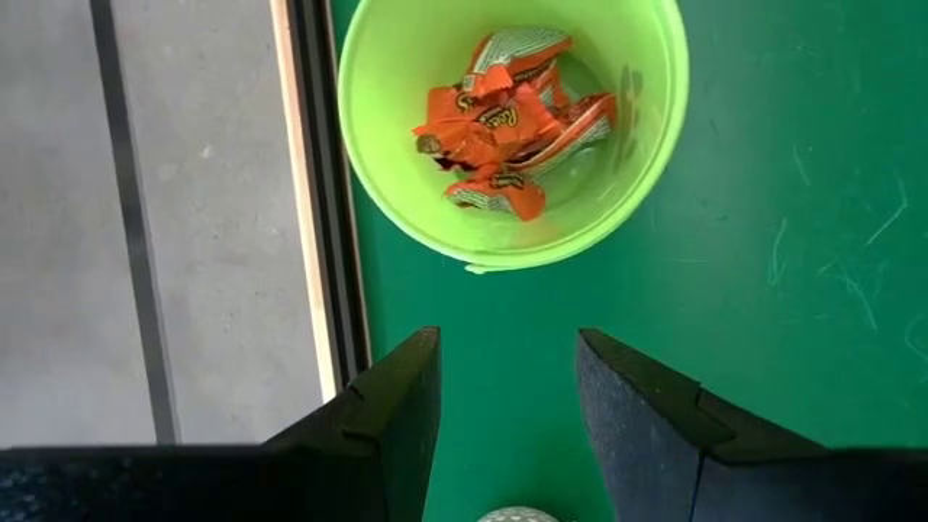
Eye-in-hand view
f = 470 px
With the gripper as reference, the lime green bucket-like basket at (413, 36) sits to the left.
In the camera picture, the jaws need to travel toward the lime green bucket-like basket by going up.
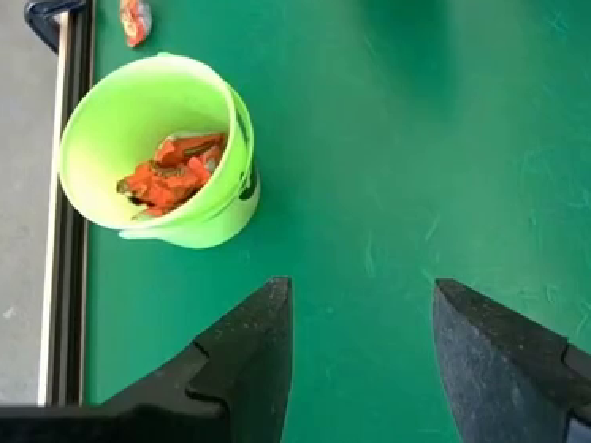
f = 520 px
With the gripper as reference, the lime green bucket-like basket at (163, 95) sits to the left.
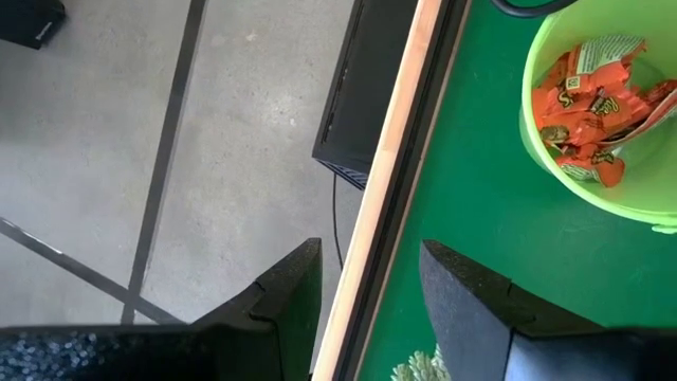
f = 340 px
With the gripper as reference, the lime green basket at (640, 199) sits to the right.
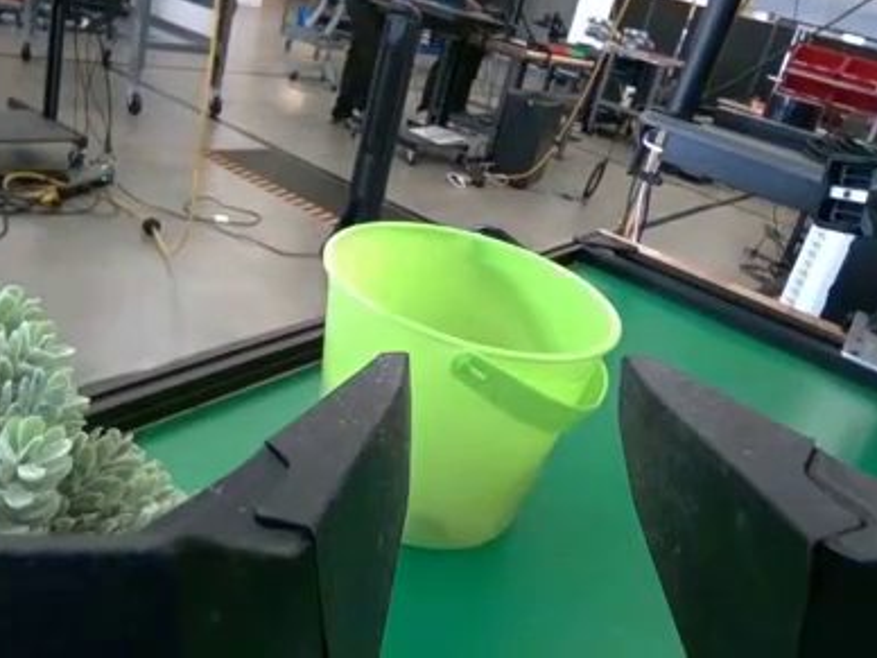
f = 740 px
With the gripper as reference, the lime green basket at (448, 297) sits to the left.
